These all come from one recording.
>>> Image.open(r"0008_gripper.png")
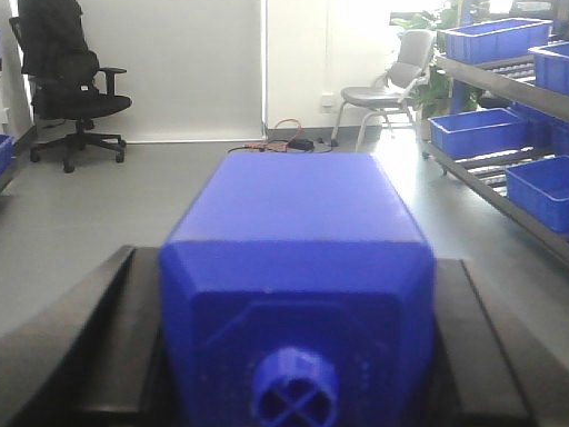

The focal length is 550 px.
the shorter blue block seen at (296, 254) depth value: 8 centimetres
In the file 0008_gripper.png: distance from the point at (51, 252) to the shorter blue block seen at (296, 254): 246 centimetres
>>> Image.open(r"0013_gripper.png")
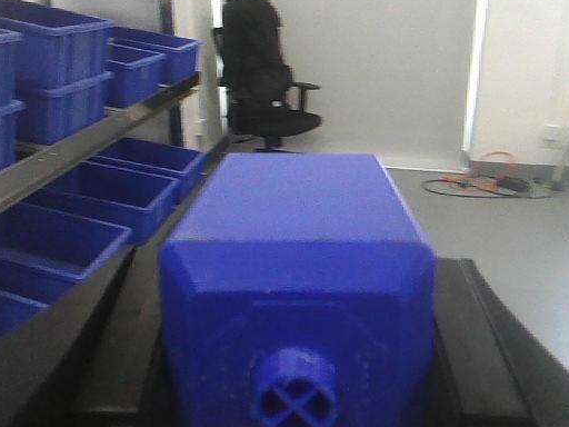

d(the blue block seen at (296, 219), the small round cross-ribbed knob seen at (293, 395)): 3 centimetres
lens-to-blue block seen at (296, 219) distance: 9 centimetres
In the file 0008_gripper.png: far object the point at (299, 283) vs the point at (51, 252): the point at (51, 252)
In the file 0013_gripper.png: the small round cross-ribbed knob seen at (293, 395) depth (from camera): 8 centimetres
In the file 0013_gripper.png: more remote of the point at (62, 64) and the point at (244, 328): the point at (62, 64)
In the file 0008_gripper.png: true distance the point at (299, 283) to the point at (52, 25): 353 centimetres
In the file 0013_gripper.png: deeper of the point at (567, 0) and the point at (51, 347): the point at (567, 0)
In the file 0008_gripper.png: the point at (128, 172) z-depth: 323 centimetres
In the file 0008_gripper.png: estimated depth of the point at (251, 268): 8 centimetres
